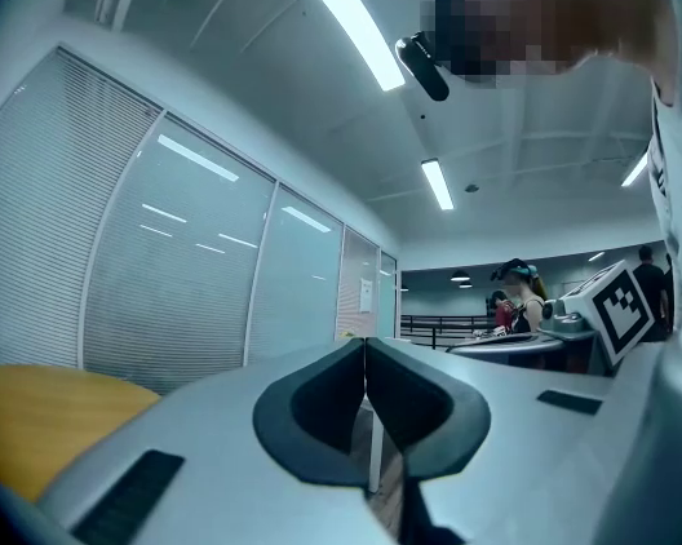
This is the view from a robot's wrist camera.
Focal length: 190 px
- which is nearer, point (499, 174) or point (518, 204)
- Point (499, 174) is closest.
- Estimate how far from the lens point (448, 238) is.
- Depth: 3.79 meters.
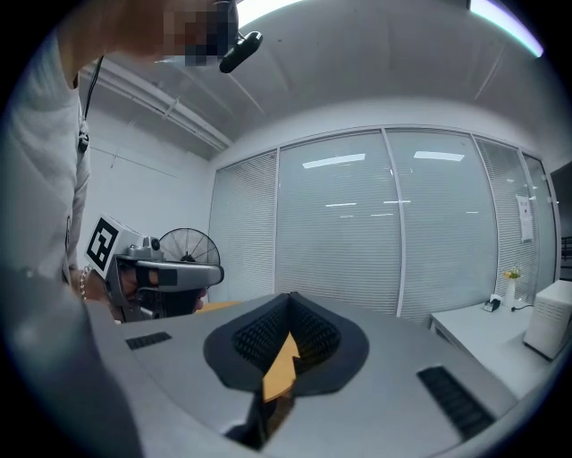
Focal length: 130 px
- which is nearer, point (273, 156) or point (191, 201)
- Point (273, 156) is closest.
- Estimate how far from the lens point (394, 164) is.
- Depth: 0.92 meters.
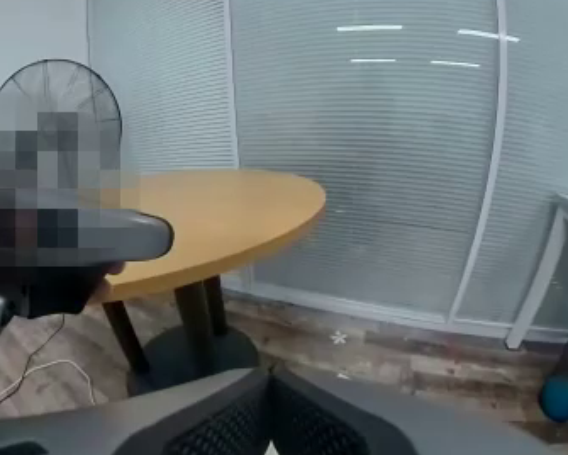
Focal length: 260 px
- which is nearer, point (322, 223) or point (234, 257)
- Point (234, 257) is closest.
- Estimate how far from the lens point (299, 31) is.
- Depth: 0.92 meters.
